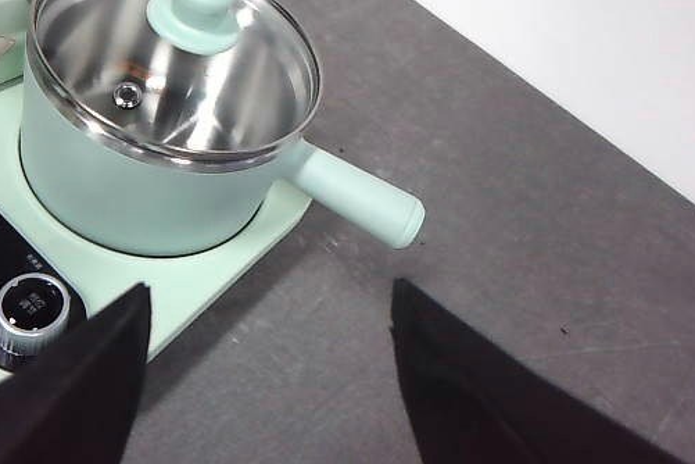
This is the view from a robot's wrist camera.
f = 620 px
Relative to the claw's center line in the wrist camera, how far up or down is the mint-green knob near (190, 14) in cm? The mint-green knob near (190, 14) is 2.4 cm up.
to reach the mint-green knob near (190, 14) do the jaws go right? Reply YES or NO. NO.
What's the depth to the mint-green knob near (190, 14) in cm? It's 30.8 cm away.
